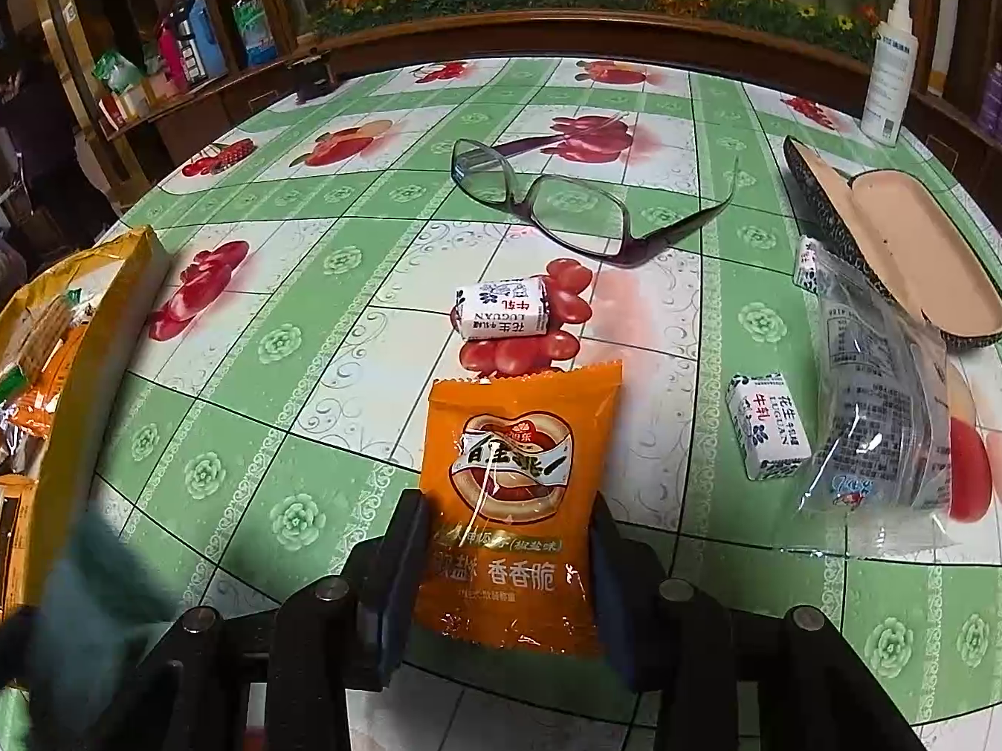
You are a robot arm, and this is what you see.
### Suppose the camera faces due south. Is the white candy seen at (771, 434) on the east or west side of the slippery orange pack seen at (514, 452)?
West

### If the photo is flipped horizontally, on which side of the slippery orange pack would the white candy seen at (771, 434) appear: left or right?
Left

